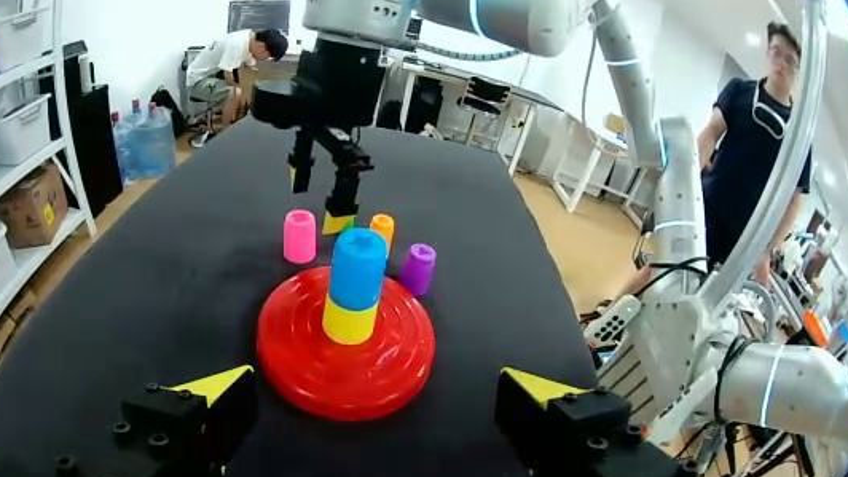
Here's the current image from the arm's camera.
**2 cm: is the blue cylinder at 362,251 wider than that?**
yes

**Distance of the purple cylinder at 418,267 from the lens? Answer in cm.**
~36.8 cm

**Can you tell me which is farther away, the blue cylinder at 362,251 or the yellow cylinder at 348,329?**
the yellow cylinder

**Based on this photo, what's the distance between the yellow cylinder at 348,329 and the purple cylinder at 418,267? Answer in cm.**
~12.2 cm

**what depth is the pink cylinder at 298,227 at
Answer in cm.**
~37.6 cm

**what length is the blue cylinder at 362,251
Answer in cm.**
~6.6 cm

